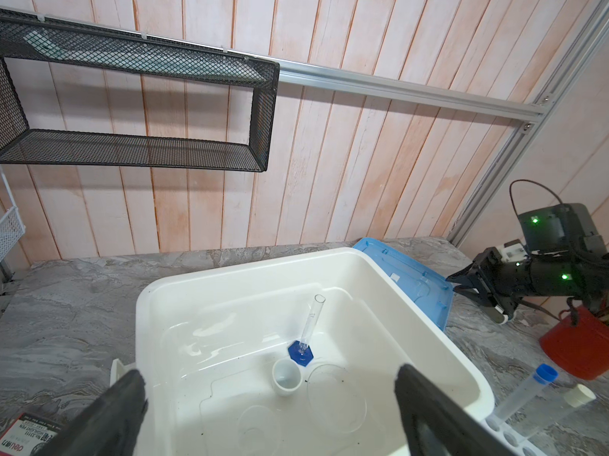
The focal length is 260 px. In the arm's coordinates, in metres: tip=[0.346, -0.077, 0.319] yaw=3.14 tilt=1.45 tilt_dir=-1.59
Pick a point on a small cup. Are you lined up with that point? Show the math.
Small cup: at (286, 381)
Where the gripper would land if lowered vertically: below the picture
Error right in the picture ≈ 0.068 m
Error up in the picture ≈ 0.157 m
Picture right, in the arm's axes = (cos(yaw), sin(yaw)) = (cos(3.14), sin(3.14)) = (-1.000, 0.002)
Picture up, in the arm's axes = (-sin(yaw), cos(yaw)) = (-0.002, -1.000)
Move = error right * picture right + error up * picture up = 0.068 * (-1.000, 0.002) + 0.157 * (-0.002, -1.000) = (-0.068, -0.157) m
New position = tip + move = (0.346, -0.077) + (-0.068, -0.157) = (0.278, -0.234) m
Distance to move = sqrt((-0.068)^2 + (-0.157)^2) = 0.171 m
Lined up (within 0.02 m)? 0.171 >= 0.02, so no
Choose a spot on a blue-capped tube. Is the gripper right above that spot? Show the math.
Blue-capped tube: at (528, 394)
Where the gripper would land if lowered vertically: below the picture
Error right in the picture ≈ 0.348 m
Error up in the picture ≈ 0.105 m
Picture right, in the arm's axes = (cos(yaw), sin(yaw)) = (cos(3.14), sin(3.14)) = (-1.000, 0.002)
Picture up, in the arm's axes = (-sin(yaw), cos(yaw)) = (-0.002, -1.000)
Move = error right * picture right + error up * picture up = 0.348 * (-1.000, 0.002) + 0.105 * (-0.002, -1.000) = (-0.348, -0.104) m
New position = tip + move = (0.346, -0.077) + (-0.348, -0.104) = (-0.002, -0.181) m
Distance to move = sqrt((-0.348)^2 + (-0.104)^2) = 0.363 m
Lined up (within 0.02 m)? 0.363 >= 0.02, so no
